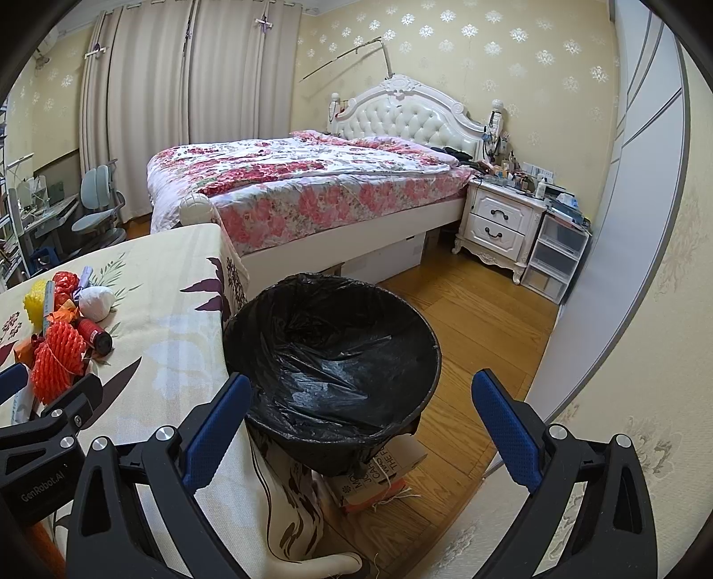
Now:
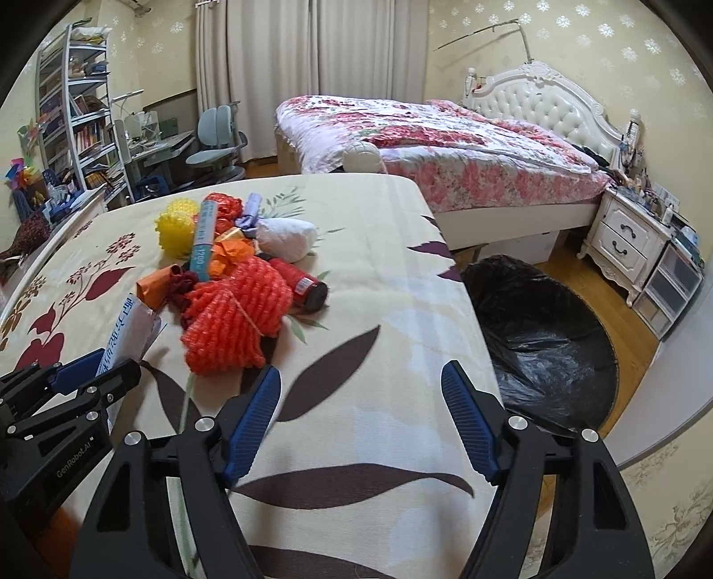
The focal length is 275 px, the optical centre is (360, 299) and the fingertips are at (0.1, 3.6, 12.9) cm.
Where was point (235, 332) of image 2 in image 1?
[51, 369]
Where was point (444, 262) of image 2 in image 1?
[207, 296]
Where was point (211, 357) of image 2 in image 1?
[43, 387]
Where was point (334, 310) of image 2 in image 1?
[117, 351]
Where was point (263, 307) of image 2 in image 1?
[63, 351]
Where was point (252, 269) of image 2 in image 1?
[55, 328]
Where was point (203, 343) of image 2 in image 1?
[37, 377]
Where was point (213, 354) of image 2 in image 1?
[43, 384]
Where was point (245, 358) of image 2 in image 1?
[60, 387]
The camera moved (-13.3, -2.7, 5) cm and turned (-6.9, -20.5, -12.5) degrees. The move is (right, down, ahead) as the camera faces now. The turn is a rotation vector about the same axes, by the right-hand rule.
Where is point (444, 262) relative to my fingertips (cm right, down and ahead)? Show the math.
In image 1: (207, 296)
Lens distortion: too large to triangulate
Depth ≈ 24.6 cm
Right of the camera ≈ 7.9 cm
Down from the camera ≈ -3.4 cm
From the fingertips = (right, down, depth) − fingertips = (7.9, -3.4, 24.6) − (0.1, 3.6, 12.9) = (7.8, -7.0, 11.7) cm
Would the fingertips close on that exact spot? no
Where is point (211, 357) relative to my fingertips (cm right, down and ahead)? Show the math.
In image 1: (43, 387)
Lens distortion: too large to triangulate
Depth ≈ 12.9 cm
Right of the camera ≈ -7.9 cm
Down from the camera ≈ 3.1 cm
From the fingertips = (right, down, depth) − fingertips = (-7.9, 3.1, 12.9) − (0.1, 3.6, 12.9) = (-8.0, -0.5, 0.0) cm
Would the fingertips close on that exact spot? no
